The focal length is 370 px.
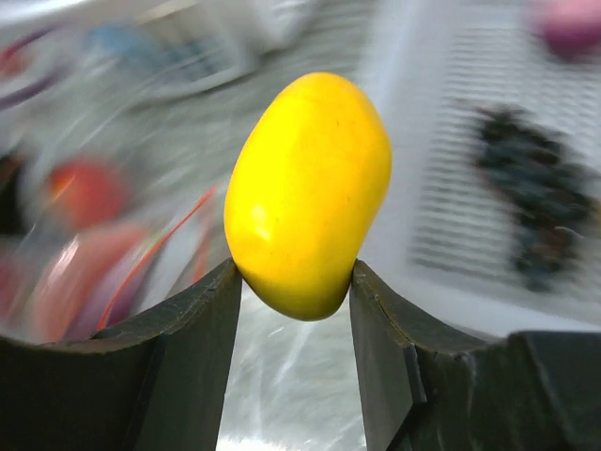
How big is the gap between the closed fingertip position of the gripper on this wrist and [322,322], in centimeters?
17.1

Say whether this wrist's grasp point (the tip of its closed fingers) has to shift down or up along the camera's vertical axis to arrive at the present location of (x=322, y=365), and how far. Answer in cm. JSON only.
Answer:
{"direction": "down", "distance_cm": 9.5}

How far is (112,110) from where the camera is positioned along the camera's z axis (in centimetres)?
47.4

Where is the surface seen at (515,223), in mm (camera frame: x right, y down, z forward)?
(158, 0, 280)

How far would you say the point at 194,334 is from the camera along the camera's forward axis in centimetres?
8.8

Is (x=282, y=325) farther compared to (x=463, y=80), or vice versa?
(x=463, y=80)

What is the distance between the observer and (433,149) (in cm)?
33.3

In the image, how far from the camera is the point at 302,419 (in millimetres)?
284

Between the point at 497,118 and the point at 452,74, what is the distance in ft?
0.278

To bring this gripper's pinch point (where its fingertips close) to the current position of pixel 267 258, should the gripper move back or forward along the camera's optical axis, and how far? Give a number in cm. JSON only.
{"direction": "back", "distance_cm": 2.6}

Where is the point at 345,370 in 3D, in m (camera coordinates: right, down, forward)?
(0.029, 0.115, 0.289)

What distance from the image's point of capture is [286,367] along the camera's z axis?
30.2 centimetres

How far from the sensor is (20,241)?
38.9 centimetres

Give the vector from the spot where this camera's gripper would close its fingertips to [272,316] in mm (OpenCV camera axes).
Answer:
(-25, 62, 171)

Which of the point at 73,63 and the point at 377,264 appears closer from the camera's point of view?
the point at 377,264

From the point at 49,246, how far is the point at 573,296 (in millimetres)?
495

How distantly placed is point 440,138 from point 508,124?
0.197 ft

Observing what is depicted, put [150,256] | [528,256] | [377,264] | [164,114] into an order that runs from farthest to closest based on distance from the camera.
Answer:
[164,114]
[150,256]
[377,264]
[528,256]

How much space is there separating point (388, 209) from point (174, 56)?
0.273 m

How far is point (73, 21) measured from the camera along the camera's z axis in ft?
1.035

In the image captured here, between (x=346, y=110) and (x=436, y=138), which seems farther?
(x=436, y=138)

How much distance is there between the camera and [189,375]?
84 millimetres

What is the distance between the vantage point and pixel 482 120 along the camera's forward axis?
0.330 metres

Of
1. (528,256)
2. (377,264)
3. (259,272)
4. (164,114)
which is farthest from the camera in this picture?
(164,114)

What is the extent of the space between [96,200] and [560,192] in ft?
1.352

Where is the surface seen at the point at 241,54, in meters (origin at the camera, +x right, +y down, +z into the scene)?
(-0.074, -0.190, 0.414)

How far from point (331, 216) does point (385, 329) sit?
0.171 feet
